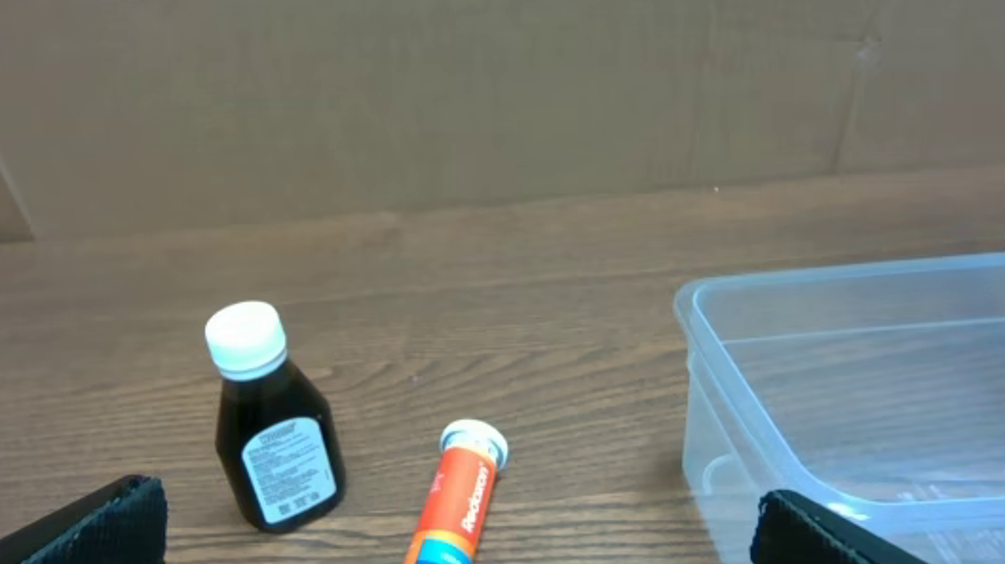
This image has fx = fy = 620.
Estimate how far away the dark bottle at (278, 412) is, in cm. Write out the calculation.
Actual size ≈ 4.7 cm
Edge pixels: (217, 428), (326, 401)
Apparent size = sqrt((326 - 217)^2 + (428 - 401)^2) = 112 px
Distance from the camera = focal length * actual size / apparent size = 620 * 4.7 / 112 = 26.0 cm
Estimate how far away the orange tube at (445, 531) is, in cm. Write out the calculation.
Actual size ≈ 2.6 cm
Edge pixels: (418, 523), (477, 542)
Apparent size = sqrt((477 - 418)^2 + (542 - 523)^2) = 62 px
Distance from the camera = focal length * actual size / apparent size = 620 * 2.6 / 62 = 26.0 cm
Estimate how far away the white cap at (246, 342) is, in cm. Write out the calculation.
Actual size ≈ 3.3 cm
Edge pixels: (234, 304), (258, 376)
Apparent size = sqrt((258 - 234)^2 + (376 - 304)^2) = 76 px
Distance from the camera = focal length * actual size / apparent size = 620 * 3.3 / 76 = 26.9 cm
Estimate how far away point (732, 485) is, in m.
0.240
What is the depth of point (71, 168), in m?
0.585
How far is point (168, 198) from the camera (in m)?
0.604
